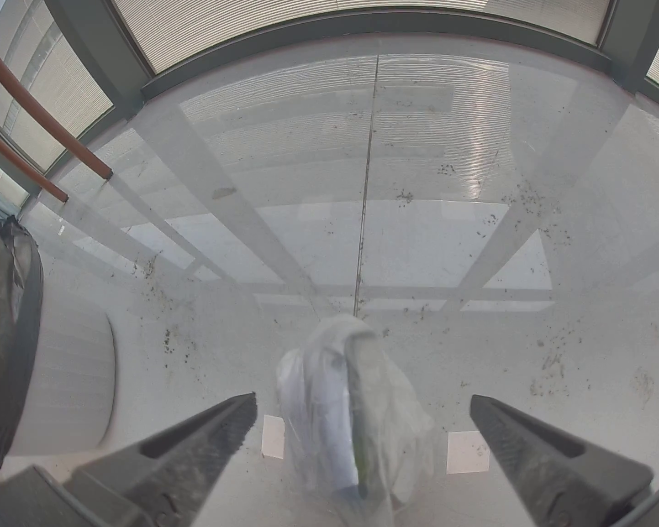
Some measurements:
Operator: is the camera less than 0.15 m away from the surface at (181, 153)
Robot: no
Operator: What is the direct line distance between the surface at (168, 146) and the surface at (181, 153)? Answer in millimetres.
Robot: My estimate is 65 mm.
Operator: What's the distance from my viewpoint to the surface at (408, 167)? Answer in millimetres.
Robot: Roughly 198 mm.
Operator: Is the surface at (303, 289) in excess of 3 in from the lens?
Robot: yes
